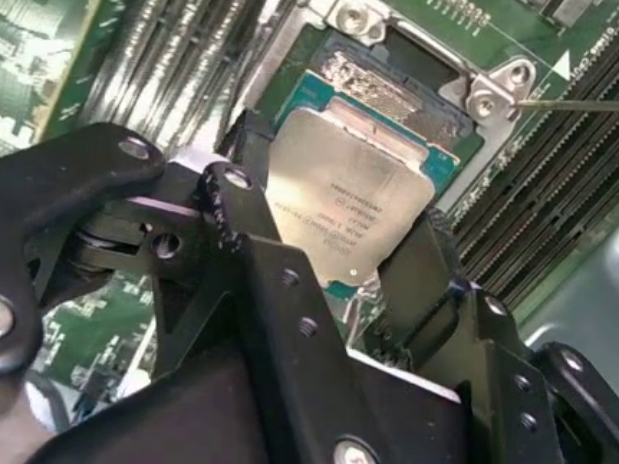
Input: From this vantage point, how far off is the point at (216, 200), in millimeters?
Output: 106
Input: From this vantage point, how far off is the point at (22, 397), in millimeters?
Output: 66
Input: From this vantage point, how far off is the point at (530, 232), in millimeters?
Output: 192
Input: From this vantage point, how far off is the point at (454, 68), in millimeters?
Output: 164
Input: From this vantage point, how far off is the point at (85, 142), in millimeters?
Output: 101
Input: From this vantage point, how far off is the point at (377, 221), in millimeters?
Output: 152
